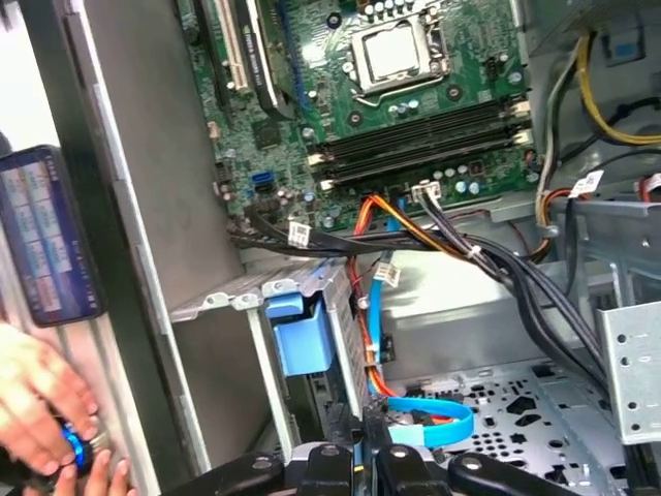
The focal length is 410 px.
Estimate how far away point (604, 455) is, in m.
0.22
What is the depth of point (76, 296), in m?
0.39
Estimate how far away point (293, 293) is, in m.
0.20
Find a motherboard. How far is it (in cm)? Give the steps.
Position in the image: (338, 102)
Endpoints: (205, 115), (529, 115)
Apparent span = 529 - 205 = 324 px
Physical span: about 24.7 cm
Distance from the camera = focal length * physical span / apparent span = 410 * 24.7 / 324 = 31.3 cm
